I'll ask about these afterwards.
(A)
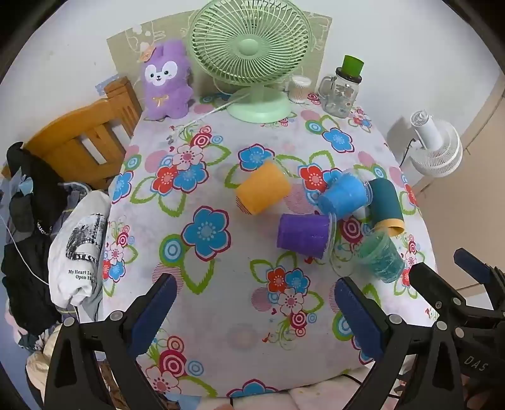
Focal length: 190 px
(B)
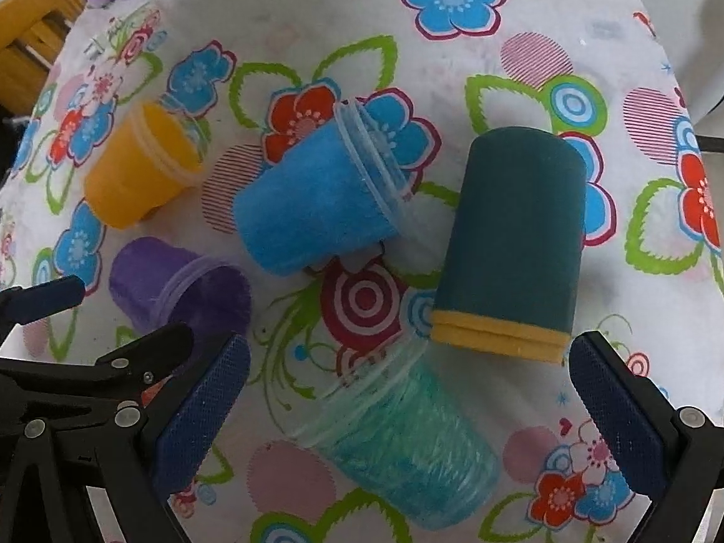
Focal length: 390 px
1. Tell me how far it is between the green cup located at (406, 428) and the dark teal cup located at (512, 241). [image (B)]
8.9 cm
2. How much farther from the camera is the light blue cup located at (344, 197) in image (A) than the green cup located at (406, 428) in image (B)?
15.9 cm
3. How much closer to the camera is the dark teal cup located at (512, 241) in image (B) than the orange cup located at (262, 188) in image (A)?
13.2 cm
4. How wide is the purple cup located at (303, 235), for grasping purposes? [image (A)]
7.2 cm
